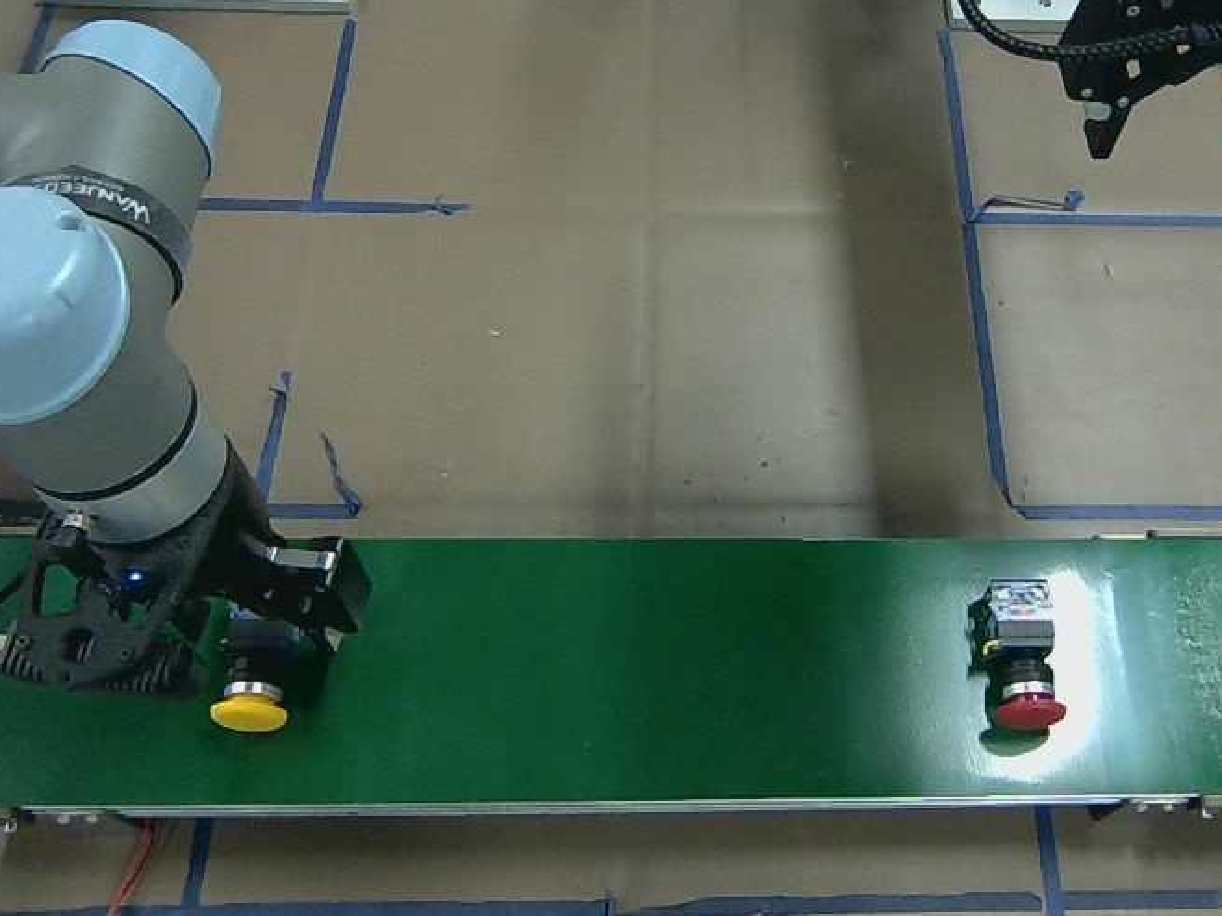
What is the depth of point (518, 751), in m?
0.709
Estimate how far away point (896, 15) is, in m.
1.085
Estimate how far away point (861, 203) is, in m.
0.988
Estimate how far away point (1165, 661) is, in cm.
75.0
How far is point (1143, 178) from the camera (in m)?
1.016
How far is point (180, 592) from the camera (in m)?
0.556
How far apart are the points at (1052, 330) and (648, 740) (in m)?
0.421
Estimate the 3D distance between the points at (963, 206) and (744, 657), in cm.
40.6
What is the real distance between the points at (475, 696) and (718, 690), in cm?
13.6
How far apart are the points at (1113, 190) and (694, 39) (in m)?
0.356
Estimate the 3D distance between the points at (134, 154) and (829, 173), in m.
0.569
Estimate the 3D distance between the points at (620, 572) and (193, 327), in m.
0.373
